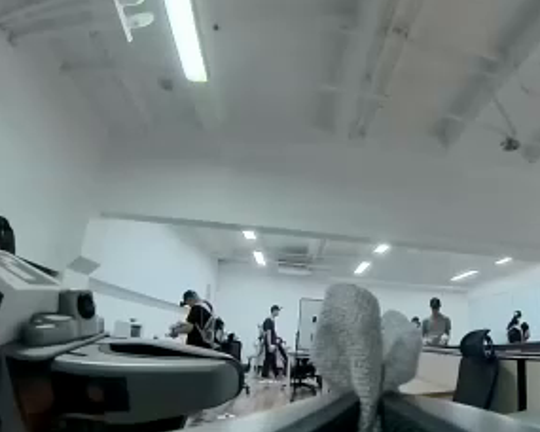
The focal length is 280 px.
### How far from the camera would you say the spot at pixel column 398, row 290 is?
A. 17.57 meters B. 34.64 meters C. 8.91 meters D. 4.52 meters
D

### Camera distance of the spot at pixel column 319, row 46?
A. 5.37 meters B. 1.63 meters C. 3.61 meters D. 2.42 meters
D

### What's the distance from my viewpoint to the spot at pixel column 270, row 105?
A. 3.22 meters B. 4.84 meters
A

### Can you tell how far the spot at pixel column 395, row 262 is from the camera?
A. 17.99 meters B. 4.55 meters C. 9.04 meters
B

### distance from camera to the spot at pixel column 232, row 319?
A. 5.61 meters B. 10.54 meters C. 19.82 meters D. 2.98 meters
A

### Is the camera more than 0.8 meters away from the spot at pixel column 503, row 42?
A. No B. Yes
B

